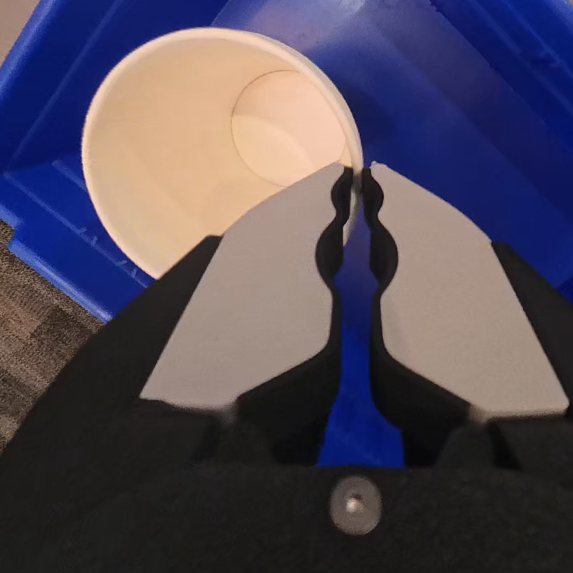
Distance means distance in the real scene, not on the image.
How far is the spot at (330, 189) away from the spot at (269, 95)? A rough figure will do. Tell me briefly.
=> About 8cm apart.
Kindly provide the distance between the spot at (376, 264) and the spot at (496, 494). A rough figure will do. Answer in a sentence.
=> The distance is about 6cm.
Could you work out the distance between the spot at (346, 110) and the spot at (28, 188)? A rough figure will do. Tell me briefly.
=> roughly 17cm
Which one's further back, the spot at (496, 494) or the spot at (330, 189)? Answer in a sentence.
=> The spot at (330, 189) is further.
